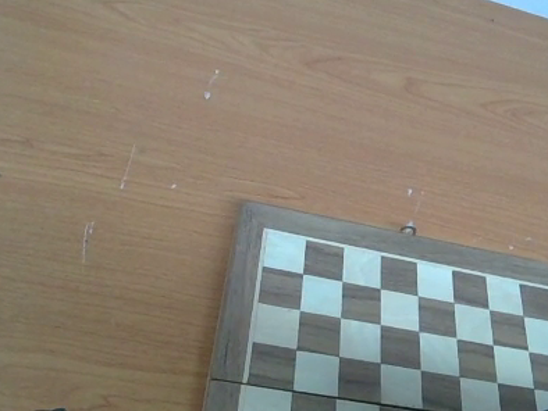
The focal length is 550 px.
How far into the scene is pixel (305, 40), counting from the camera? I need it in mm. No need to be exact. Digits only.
585

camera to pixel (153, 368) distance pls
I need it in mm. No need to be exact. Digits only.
365

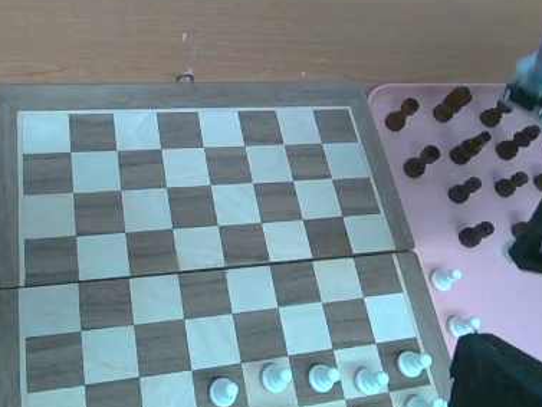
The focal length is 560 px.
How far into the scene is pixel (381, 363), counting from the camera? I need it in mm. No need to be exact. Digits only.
373

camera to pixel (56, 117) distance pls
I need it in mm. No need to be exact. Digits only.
368

